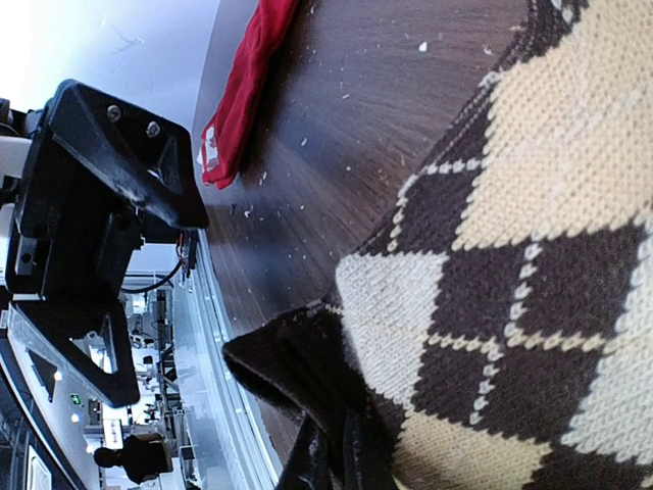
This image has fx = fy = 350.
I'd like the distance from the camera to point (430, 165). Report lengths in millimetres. 73 millimetres.
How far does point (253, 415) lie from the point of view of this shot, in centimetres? 20.2 centimetres.
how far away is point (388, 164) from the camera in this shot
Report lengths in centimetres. 9.6 centimetres.
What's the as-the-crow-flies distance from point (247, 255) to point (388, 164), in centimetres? 13.9 centimetres.
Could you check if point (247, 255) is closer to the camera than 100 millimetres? No.
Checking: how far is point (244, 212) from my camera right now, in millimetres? 225 millimetres.
